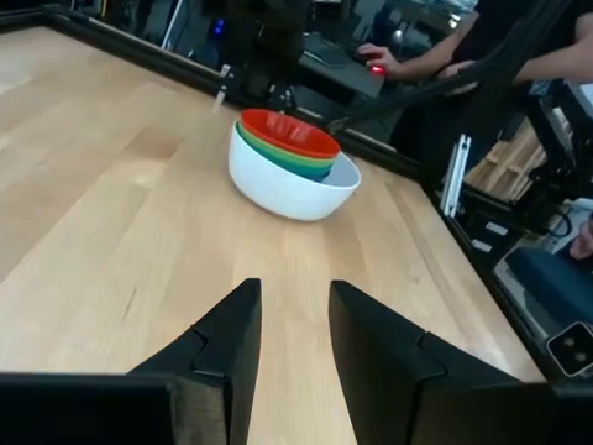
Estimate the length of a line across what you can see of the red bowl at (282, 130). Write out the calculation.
Actual size: about 11.7 cm
Opposite edges: (241, 114), (337, 154)
Size in the image = sqrt((337 - 241)^2 + (154 - 114)^2) = 104 px
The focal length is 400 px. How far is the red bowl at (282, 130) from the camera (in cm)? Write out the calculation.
Distance from the camera = focal length * actual size / size in the image = 400 * 11.7 / 104 = 45.0 cm
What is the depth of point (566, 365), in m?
0.392
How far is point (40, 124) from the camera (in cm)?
40.0
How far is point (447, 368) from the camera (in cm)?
6.1
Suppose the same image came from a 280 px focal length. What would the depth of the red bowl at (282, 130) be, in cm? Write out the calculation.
Distance from the camera = focal length * actual size / size in the image = 280 * 11.7 / 104 = 31.5 cm
